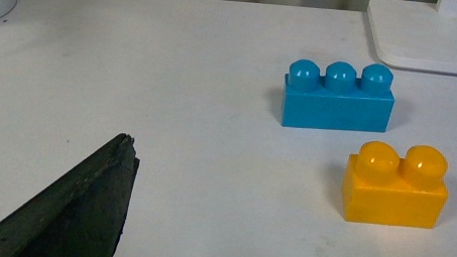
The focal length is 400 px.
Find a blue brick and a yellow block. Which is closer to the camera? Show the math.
Blue brick: pixel (338, 96), depth ≈ 35.0 cm
Yellow block: pixel (396, 184), depth ≈ 26.9 cm
Comparison: 26.9 < 35.0
Closer: yellow block
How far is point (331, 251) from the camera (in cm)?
27.0
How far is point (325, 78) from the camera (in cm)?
35.5
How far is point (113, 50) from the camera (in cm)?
47.2
